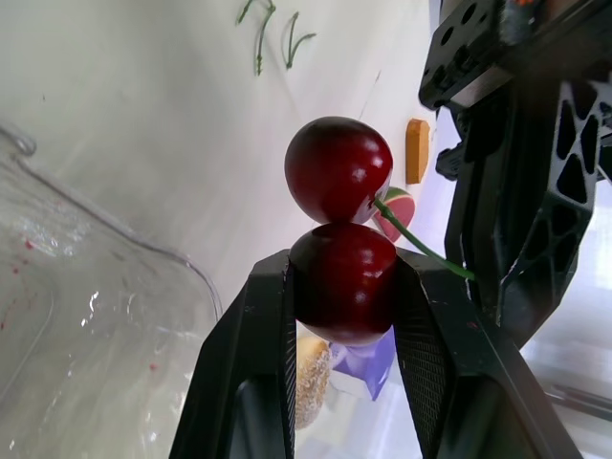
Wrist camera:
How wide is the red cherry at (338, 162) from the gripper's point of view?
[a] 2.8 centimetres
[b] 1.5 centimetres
a
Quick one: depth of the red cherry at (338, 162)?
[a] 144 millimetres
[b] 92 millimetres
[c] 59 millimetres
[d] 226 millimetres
b
